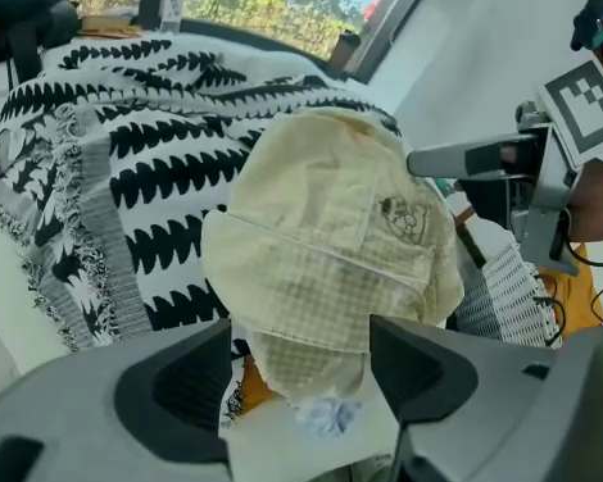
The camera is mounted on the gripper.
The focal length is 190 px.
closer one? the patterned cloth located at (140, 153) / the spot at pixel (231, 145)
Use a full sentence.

The patterned cloth located at (140, 153) and the spot at pixel (231, 145) differ in depth, and the closer of them is the patterned cloth located at (140, 153).

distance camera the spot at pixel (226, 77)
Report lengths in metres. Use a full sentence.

Along the camera's viewing axis, the spot at pixel (226, 77) is 0.244 m out.

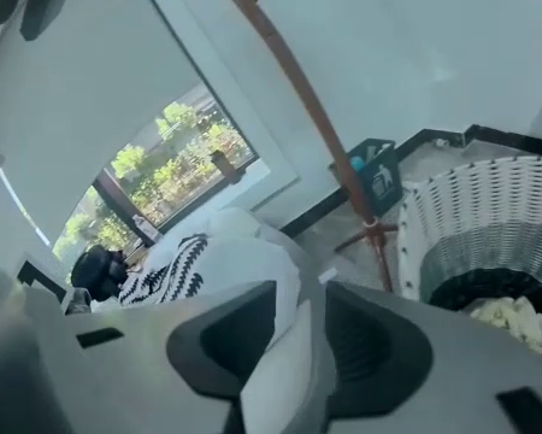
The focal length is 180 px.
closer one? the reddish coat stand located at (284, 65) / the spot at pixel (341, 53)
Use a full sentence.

The reddish coat stand located at (284, 65) and the spot at pixel (341, 53) differ in depth, and the closer of them is the reddish coat stand located at (284, 65).

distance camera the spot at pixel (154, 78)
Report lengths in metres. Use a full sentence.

Along the camera's viewing axis, the spot at pixel (154, 78) is 0.690 m out.

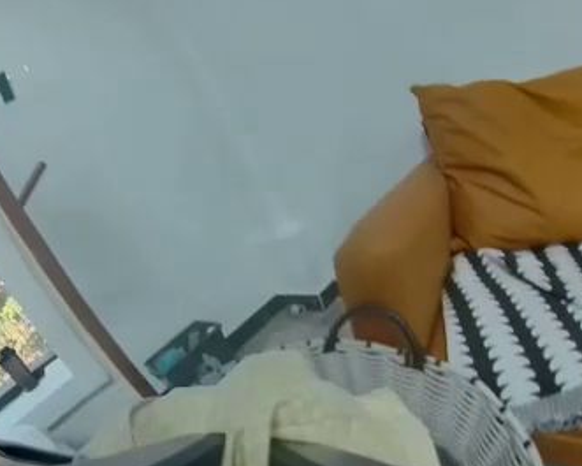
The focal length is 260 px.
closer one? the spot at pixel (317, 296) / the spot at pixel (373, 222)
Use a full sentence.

The spot at pixel (317, 296) and the spot at pixel (373, 222) differ in depth, and the closer of them is the spot at pixel (373, 222).

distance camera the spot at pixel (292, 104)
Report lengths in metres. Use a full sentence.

Along the camera's viewing axis, the spot at pixel (292, 104) is 0.966 m out.

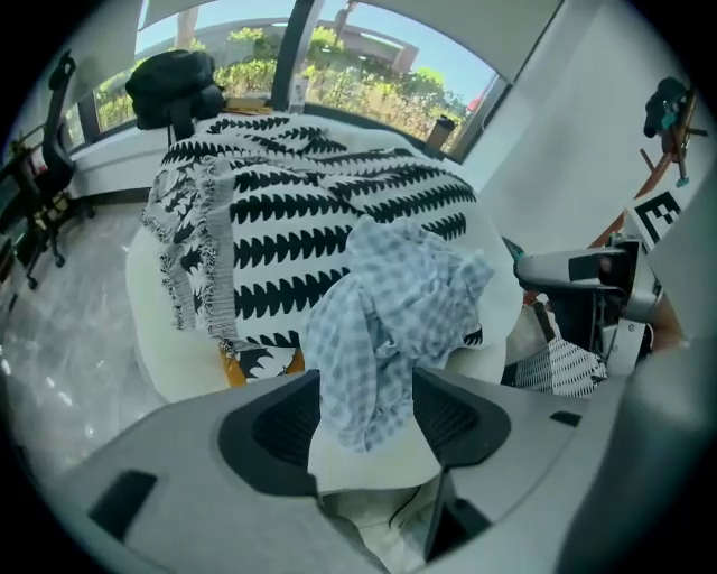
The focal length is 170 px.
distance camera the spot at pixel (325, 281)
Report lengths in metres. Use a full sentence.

Along the camera's viewing axis, the spot at pixel (325, 281) is 0.213 m out.

